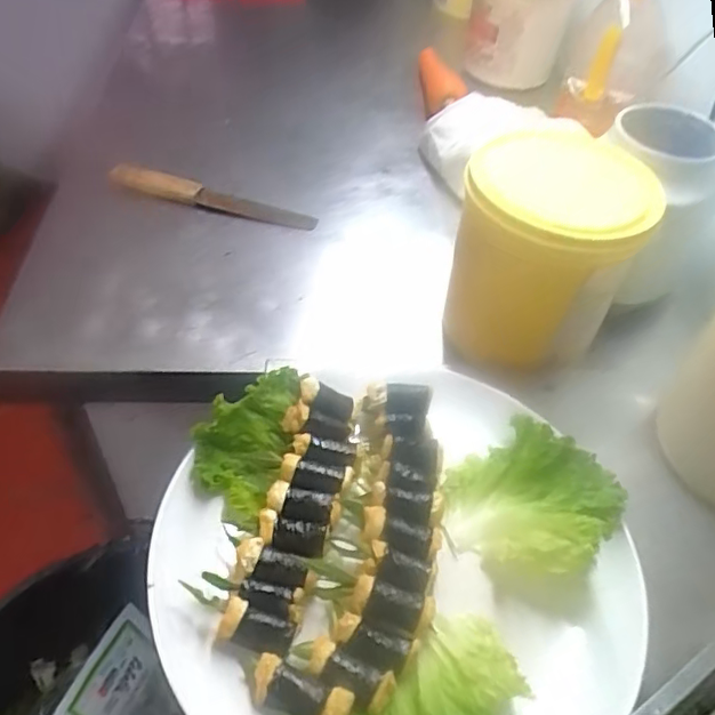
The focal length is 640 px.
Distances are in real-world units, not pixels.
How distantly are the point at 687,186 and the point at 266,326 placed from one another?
450 millimetres

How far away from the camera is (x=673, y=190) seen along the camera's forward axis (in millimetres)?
633

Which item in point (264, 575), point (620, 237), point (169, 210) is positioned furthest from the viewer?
point (169, 210)

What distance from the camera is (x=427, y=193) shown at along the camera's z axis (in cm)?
89.8

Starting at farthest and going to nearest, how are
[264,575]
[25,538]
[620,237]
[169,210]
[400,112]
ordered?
[25,538], [400,112], [169,210], [620,237], [264,575]

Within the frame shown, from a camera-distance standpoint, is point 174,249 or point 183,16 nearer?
point 174,249

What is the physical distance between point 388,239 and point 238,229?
19.1 cm

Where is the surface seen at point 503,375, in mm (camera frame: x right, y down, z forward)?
(147, 18, 648)

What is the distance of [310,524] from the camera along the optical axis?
1.551 ft

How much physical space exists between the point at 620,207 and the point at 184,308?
0.469 metres

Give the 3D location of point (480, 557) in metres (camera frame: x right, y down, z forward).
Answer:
(0.094, 0.153, 0.491)

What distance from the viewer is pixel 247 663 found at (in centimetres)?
41.9

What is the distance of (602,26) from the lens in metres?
0.813

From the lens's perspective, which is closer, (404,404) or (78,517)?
(404,404)

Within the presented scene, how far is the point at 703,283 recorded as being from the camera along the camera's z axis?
2.418 feet

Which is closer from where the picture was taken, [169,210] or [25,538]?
[169,210]

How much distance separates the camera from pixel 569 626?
18.08 inches

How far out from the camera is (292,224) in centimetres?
79.9

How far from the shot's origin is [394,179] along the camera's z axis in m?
0.895

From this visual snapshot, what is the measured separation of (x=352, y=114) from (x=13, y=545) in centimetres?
109.3

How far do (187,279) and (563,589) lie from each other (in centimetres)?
49.8

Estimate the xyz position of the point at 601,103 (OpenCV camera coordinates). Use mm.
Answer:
(339, -353, 891)

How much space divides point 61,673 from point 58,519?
1.663 ft
